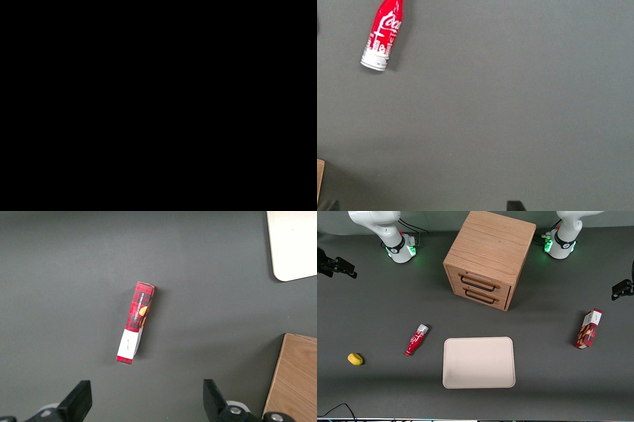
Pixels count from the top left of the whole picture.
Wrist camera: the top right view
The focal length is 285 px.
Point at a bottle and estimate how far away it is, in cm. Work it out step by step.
Location: (384, 24)
Edge pixels: (375, 18), (399, 26)
Span in the image = sqrt((399 - 375)^2 + (26 - 18)^2) = 25 px
Actual span ≈ 5.0 cm
Distance = focal length * actual span / span in the image = 285 * 5.0 / 25 = 57.0 cm
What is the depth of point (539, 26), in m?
0.59
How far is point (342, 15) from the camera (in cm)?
59.1
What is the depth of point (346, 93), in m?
0.63
